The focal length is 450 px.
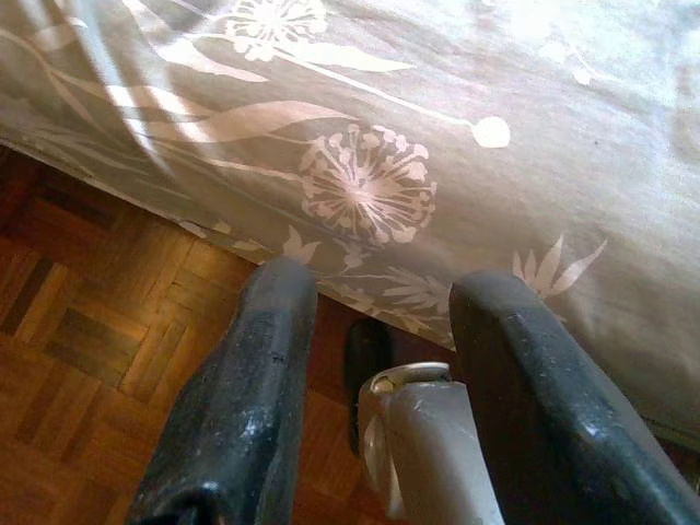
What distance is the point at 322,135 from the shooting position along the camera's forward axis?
0.25 meters

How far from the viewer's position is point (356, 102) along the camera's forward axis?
0.25 meters

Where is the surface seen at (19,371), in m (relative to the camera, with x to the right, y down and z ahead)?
(-0.513, 0.168, 0.681)

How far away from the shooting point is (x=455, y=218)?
0.836 feet

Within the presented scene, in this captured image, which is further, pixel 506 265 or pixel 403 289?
pixel 403 289

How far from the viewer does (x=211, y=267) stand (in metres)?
0.70

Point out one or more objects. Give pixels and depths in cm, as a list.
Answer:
- wooden floor (89, 327): 69.0 cm

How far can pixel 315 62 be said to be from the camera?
252 mm

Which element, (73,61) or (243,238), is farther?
(243,238)

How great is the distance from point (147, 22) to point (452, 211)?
212 mm

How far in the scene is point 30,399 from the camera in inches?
26.60

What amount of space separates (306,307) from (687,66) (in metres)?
0.30

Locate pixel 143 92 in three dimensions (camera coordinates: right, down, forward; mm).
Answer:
(-125, -104, 265)

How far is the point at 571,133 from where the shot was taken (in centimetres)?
24.7

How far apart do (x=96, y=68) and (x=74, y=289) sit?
545 millimetres

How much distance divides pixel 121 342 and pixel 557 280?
65.4cm

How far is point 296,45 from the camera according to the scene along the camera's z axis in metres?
0.25

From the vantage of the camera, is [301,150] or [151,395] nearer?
[301,150]
